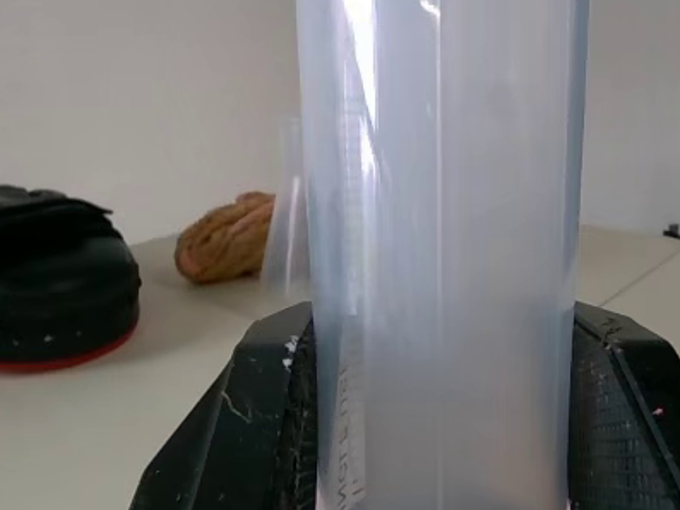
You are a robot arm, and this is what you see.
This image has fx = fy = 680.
Work out how far the point seen at column 441, row 283 is from the camera's viewpoint. Tell me briefly. Looks like 3.2 inches.
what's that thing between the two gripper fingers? a clear, cloudy plastic tube-like object
depth of pixel column 643, row 418
Tell me briefly. Roughly 2.6 inches.
In this photo, does pixel column 372, row 336 lie less than 2 inches from the point the shot was taken from? no
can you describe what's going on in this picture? a black gripper is around a tall, see-through plastic piece with some printing on it, above a pale surface. behind it there's a lumpy brown object next to another bit of clear plastic, and a black item with a red bottom edge sits off to the left. the wall at the back is plain and light coloured.
What distance is pixel column 365, row 178 from the camera at? Tell me briefly. Close to 3.2 inches.
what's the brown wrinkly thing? a lumpy, rounded brown object, not sure exactly what
